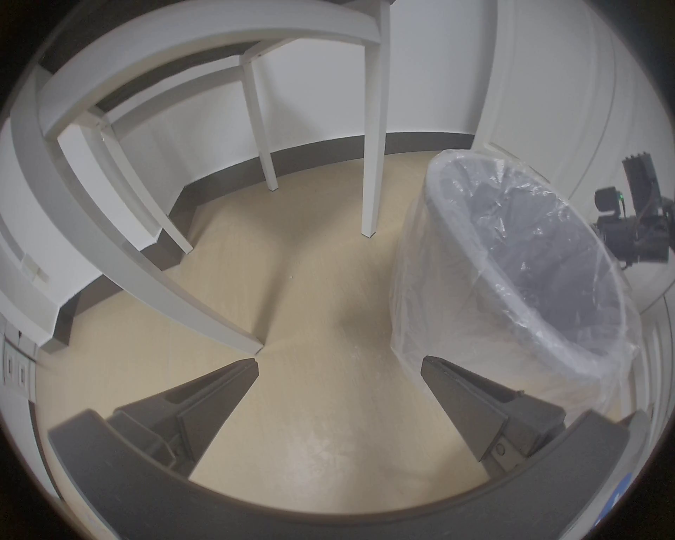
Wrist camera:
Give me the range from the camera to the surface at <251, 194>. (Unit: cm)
55.8cm.

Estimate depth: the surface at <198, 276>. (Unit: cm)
37.8cm.

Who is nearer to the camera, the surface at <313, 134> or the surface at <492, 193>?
The surface at <492, 193>.

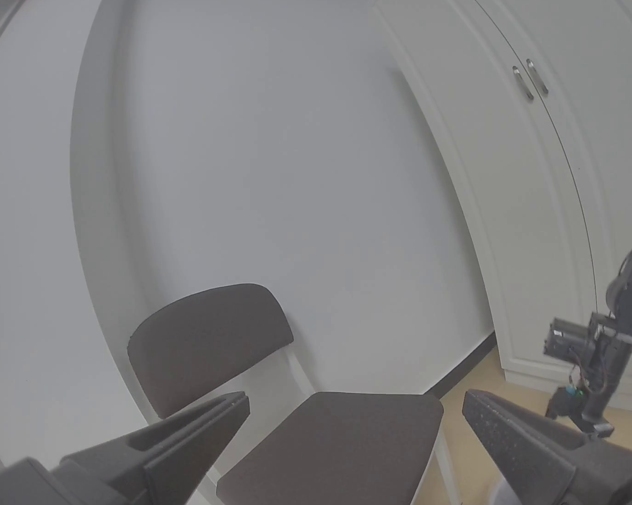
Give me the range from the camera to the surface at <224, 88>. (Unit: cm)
77.5cm.

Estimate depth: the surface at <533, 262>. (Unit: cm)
54.5cm.

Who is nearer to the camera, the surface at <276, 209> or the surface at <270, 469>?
The surface at <270, 469>.

